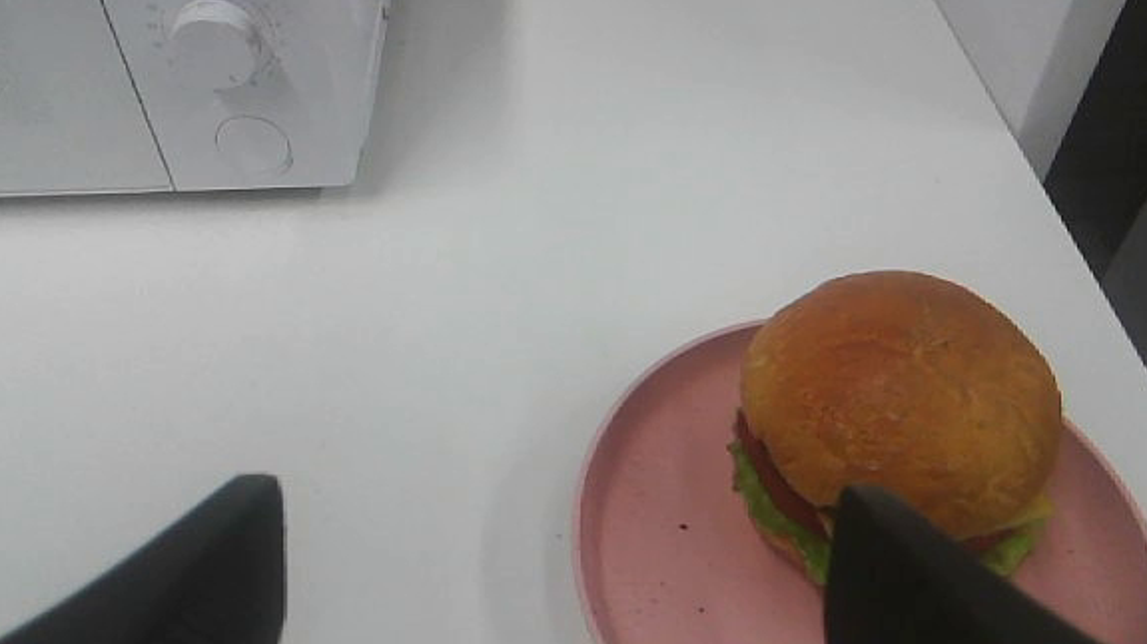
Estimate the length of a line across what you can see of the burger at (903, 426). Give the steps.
Actual size ≈ 11.0 cm
Opposite edges: (734, 435), (1062, 418)
Size in the image = sqrt((1062 - 734)^2 + (435 - 418)^2) = 328 px
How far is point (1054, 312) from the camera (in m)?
0.46
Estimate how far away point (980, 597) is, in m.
0.09
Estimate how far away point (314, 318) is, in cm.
46.5
